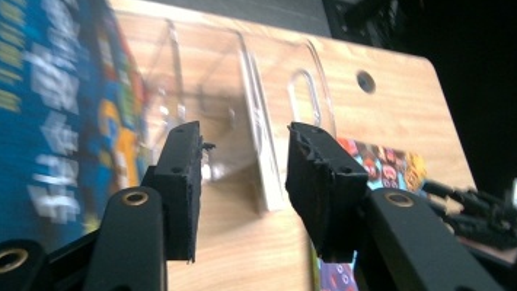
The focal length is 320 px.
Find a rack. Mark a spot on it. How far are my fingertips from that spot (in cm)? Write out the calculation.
Where the fingertips would meet: pixel (242, 162), depth ≈ 11.2 cm
Rack: pixel (255, 93), depth ≈ 33.1 cm
Forward = object depth − fingertip depth = 33.1 − 11.2 = 21.9 cm
Right of the fingertips ≈ 3.4 cm
Down from the fingertips ≈ -5.9 cm
Straight-line distance = √(forward² + right² + down²) = √(21.9² + 3.4² + (-5.9)²) = 22.9 cm
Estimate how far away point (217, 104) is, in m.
0.457
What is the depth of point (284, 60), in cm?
39.5
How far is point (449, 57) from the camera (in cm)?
138.2
